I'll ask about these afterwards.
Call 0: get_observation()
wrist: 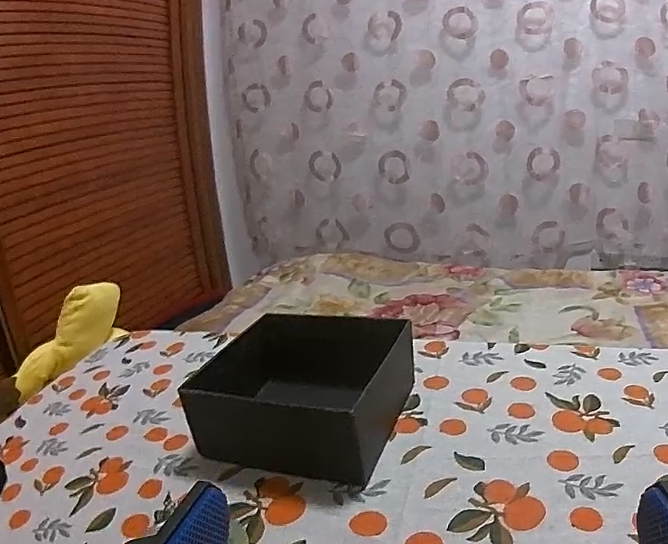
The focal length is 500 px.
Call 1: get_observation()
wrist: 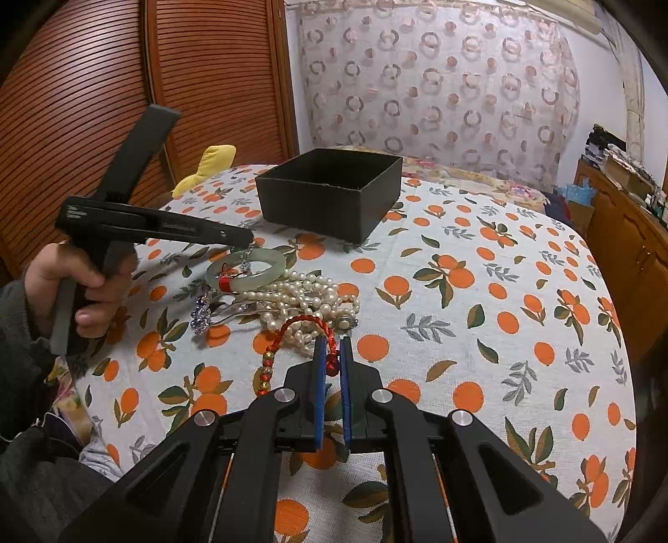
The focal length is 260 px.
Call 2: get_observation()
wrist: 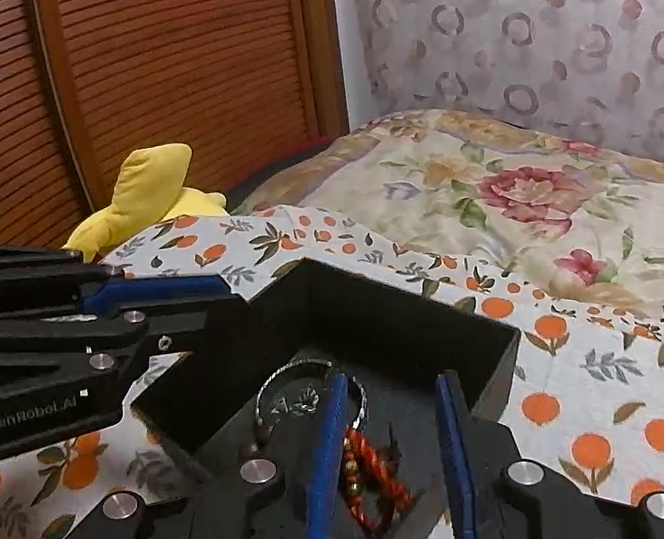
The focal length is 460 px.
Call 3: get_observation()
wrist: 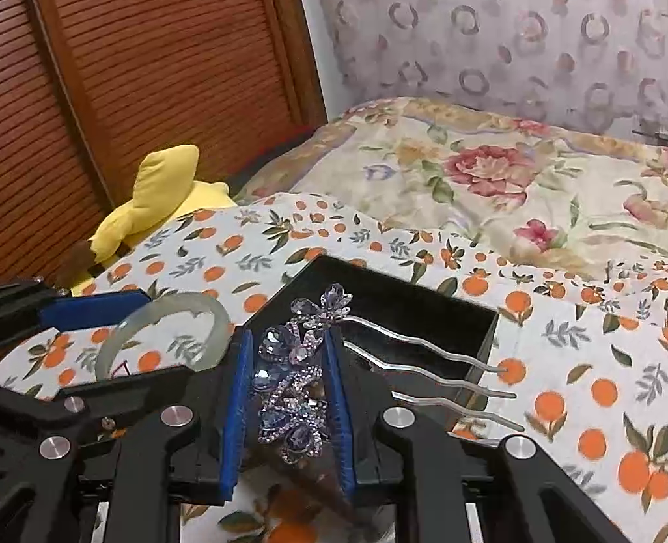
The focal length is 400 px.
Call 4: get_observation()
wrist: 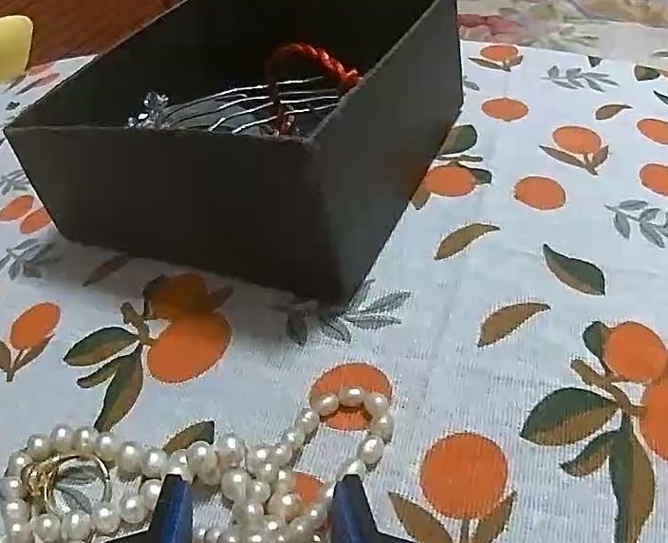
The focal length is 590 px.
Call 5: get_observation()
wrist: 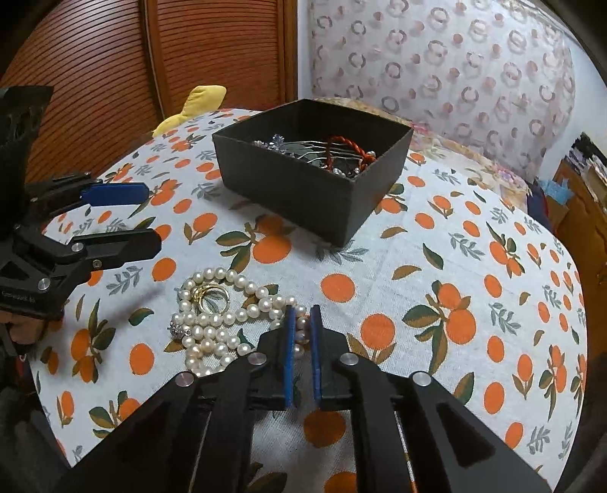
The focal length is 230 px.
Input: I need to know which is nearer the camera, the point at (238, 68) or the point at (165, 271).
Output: The point at (165, 271).
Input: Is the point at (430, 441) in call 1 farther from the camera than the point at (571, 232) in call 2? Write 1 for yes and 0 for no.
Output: 0
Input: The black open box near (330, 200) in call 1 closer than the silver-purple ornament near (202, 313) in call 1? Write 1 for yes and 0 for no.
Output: 0
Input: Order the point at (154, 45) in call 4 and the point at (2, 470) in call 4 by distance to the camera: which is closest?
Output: The point at (2, 470) in call 4.
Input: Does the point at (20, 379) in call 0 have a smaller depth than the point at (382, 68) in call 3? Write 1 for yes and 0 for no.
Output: 1
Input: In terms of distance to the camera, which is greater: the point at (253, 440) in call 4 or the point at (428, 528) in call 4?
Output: The point at (253, 440) in call 4.
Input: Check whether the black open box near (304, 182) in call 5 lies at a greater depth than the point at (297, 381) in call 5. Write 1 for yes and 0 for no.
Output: 1
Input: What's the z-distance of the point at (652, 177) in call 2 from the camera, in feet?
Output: Around 3.1 feet.
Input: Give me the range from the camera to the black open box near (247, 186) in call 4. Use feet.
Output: Around 0.5 feet.
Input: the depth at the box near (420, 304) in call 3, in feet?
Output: Around 0.8 feet.
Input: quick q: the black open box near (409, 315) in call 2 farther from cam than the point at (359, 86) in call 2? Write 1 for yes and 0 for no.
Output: 0
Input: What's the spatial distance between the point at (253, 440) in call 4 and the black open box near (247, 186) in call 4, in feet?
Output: Around 0.2 feet.
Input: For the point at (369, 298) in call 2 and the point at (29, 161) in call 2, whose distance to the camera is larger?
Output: The point at (29, 161) in call 2.
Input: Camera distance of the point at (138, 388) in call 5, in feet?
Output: Around 0.3 feet.
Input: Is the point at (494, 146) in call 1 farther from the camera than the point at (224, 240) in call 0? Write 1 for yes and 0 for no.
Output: 0
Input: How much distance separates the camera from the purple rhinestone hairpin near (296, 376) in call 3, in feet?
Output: Around 0.4 feet.
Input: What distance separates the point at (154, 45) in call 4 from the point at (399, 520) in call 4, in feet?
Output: Around 0.7 feet.
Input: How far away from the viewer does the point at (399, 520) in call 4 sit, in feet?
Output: Around 0.4 feet.
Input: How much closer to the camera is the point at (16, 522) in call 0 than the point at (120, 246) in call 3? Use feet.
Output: 1.0 feet.
